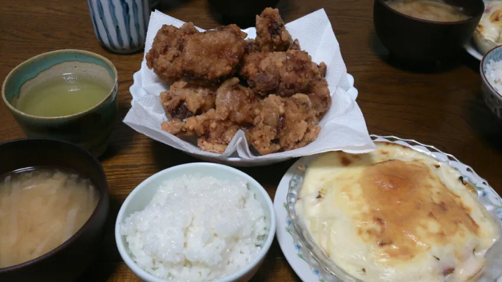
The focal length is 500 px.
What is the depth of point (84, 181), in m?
0.370
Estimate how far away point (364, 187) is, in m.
0.372
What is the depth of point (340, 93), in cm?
46.7
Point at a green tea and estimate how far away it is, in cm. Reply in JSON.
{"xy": [63, 95], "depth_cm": 43.8}
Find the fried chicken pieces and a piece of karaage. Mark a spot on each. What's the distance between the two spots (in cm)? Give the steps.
Fried chicken pieces: at (247, 100), depth: about 43.6 cm
Piece of karaage: at (196, 54), depth: about 43.5 cm
Gap in the image plane: about 6.0 cm
Depth gap = 43.6 - 43.5 = 0.1 cm
Distance = sqrt(gap in the image plane^2 + depth gap^2) = sqrt(6.0^2 + 0.1^2) = 6.0 cm
